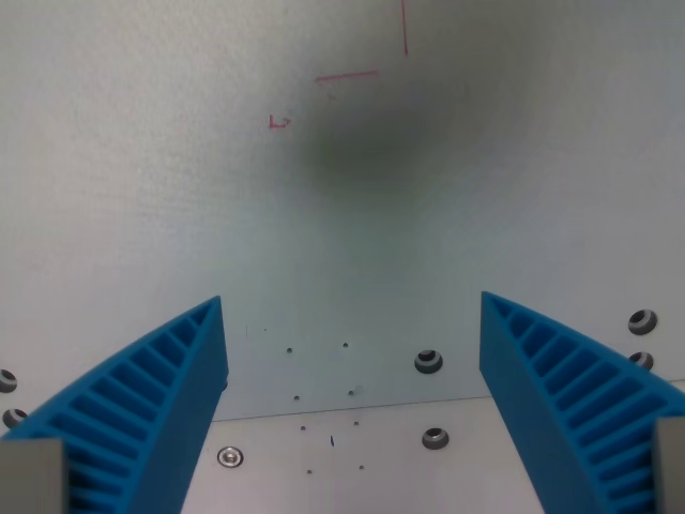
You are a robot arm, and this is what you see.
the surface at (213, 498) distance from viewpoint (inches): 23.6
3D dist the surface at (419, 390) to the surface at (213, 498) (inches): 8.7
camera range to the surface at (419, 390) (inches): 21.4
